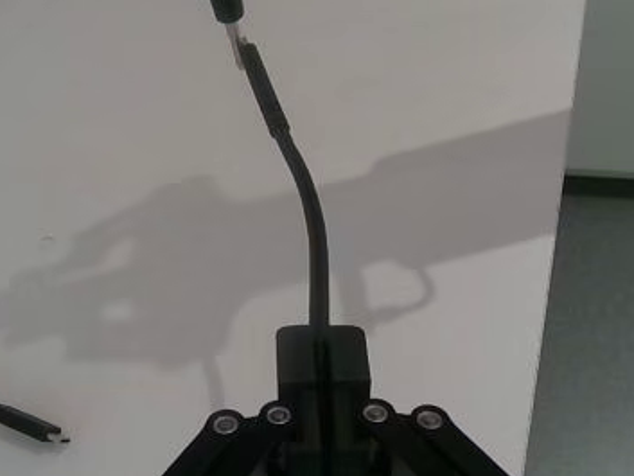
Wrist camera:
Which one is closer up, the spot at column 128, row 306 or the spot at column 275, row 417?
the spot at column 275, row 417
Find out if the spot at column 67, row 263 is farther than 80cm from the camera
Yes or no?
no
Of the two, the spot at column 42, row 200 and the spot at column 340, row 311, which is closest to the camera?
the spot at column 340, row 311
Camera-to-spot at column 239, row 200 range? Measure in centimeters.
35.6cm
What's the distance from my viewpoint to the spot at column 38, row 415? Measure in centimeters.
27.6cm
Next, the distance between the spot at column 128, row 306 and the spot at column 340, row 311. Measure in centimeters.
9.4cm
